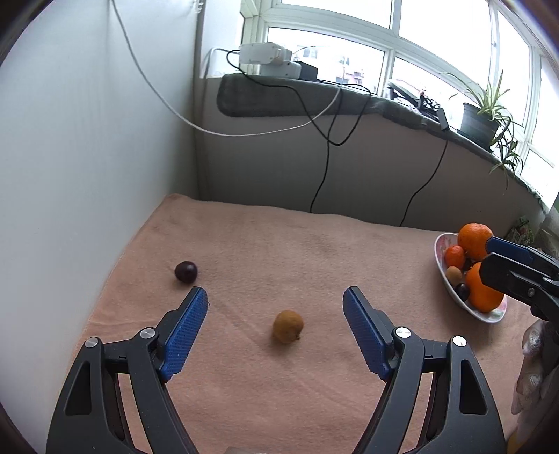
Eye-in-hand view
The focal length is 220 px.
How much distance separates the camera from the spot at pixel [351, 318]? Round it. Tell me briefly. 4 in or so.
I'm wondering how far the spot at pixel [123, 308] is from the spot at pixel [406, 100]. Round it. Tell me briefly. 36 in
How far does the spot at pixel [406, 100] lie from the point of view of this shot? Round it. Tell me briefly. Depth: 22 in.
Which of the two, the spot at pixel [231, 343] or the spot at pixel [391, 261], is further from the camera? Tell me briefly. the spot at pixel [391, 261]
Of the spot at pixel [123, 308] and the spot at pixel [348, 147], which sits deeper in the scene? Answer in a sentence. It's the spot at pixel [348, 147].
